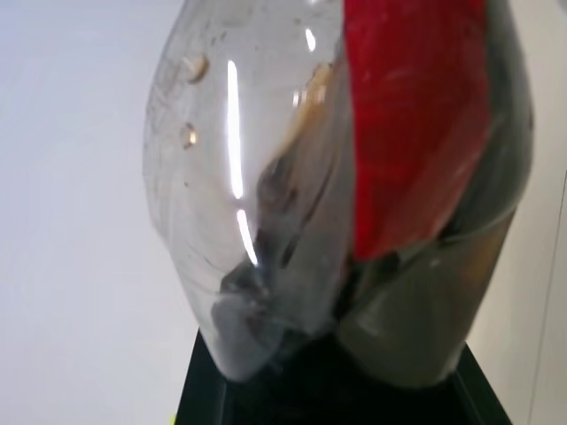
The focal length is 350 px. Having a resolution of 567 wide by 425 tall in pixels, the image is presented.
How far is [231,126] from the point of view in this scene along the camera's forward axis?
0.625 feet

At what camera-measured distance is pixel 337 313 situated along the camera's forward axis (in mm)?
63

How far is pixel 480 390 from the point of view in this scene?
0.065 metres

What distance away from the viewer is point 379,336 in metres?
0.068

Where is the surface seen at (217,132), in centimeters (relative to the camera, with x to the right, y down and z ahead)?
(-3.6, -4.4, 18.9)

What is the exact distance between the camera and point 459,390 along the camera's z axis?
64mm

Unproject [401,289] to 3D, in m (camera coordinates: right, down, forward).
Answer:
(0.025, 0.016, 0.075)

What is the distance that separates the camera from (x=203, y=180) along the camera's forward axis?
186 millimetres

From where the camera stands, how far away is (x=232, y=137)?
0.622ft

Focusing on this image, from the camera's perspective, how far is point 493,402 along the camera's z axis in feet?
0.210

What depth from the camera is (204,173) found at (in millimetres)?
186
